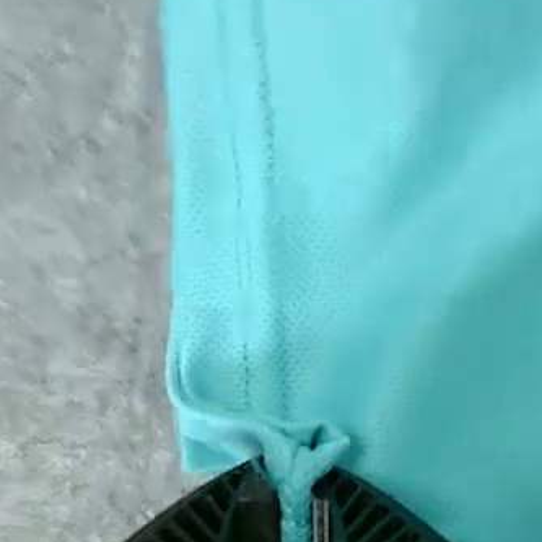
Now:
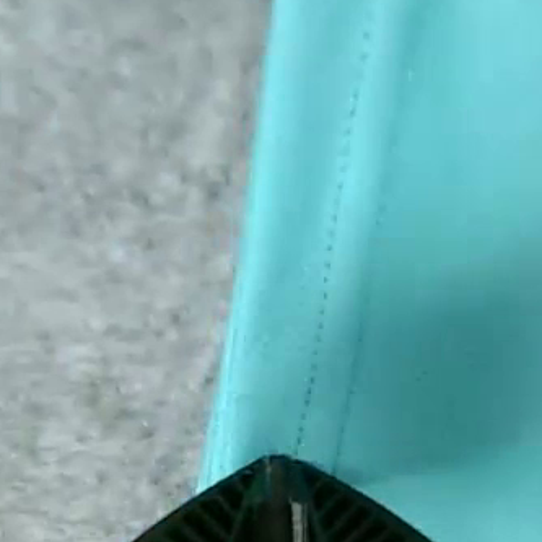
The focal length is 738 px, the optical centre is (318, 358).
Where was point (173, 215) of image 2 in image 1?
[114, 154]
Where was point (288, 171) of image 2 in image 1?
[192, 99]
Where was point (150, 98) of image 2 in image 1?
[80, 64]
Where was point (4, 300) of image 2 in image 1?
[3, 251]
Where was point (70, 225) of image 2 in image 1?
[41, 178]
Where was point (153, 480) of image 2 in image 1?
[146, 398]
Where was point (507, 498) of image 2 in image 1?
[441, 355]
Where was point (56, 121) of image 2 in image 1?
[18, 97]
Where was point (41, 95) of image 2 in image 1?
[5, 79]
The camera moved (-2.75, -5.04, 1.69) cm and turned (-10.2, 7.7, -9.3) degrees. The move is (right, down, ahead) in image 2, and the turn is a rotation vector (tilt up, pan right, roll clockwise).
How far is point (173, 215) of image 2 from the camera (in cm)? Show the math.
Match in image 1: (114, 154)
Lens distortion: small
Corrected for the turn = (114, 154) rotated by (10.2, -7.7, 9.3) degrees = (35, -54)
Disparity in y = -54 - 215 = -269 px
Pixels from centre = -54 - 358 = -412 px
Depth = (focal length * move down - pixels from centre * move ahead) / disparity = (738 * (-5.04) - (-412) * 1.69) / (-269) = (-3719.52 - (-696.28)) / (-269) = -3023.24 / (-269) = 11.2 cm
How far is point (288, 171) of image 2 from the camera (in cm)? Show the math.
Match in image 1: (192, 99)
Lens distortion: small
Corrected for the turn = (192, 99) rotated by (10.2, -7.7, 9.3) degrees = (132, -99)
Disparity in y = -99 - 171 = -270 px
Pixels from centre = -99 - 358 = -457 px
Depth = (focal length * move down - pixels from centre * move ahead) / disparity = (738 * (-5.04) - (-457) * 1.69) / (-270) = (-3719.52 - (-772.33)) / (-270) = -2947.19 / (-270) = 10.9 cm
